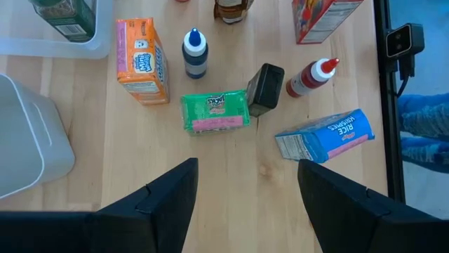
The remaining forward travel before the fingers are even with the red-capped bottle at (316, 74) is 208 mm.
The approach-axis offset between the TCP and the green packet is 135 mm.
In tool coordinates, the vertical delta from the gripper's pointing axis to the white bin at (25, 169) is 109 mm down.
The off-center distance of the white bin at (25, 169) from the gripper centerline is 298 mm left.
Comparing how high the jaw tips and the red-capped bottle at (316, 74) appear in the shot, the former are lower.
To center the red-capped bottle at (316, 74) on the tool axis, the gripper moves 107 mm right and 20 mm up.
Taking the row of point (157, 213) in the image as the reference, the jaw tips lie above it.
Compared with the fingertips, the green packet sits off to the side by 22 mm left.
